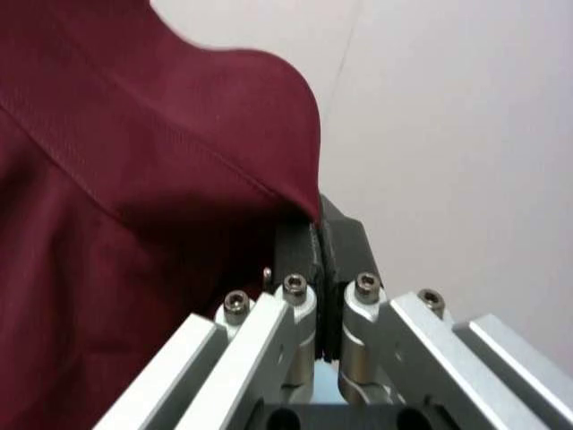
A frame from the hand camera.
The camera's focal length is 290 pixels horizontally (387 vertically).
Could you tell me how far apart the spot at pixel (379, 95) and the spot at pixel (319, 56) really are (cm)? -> Roughly 14.4 cm in a straight line.
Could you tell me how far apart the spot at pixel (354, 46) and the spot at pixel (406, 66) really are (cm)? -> Roughly 11.0 cm in a straight line.
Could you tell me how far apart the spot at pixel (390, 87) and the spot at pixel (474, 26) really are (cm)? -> Roughly 15.6 cm in a straight line.
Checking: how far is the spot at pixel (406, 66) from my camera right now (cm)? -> It's 55.8 cm away.
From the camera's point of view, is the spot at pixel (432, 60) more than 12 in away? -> yes
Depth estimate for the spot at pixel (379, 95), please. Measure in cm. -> Somewhere near 58.5 cm.
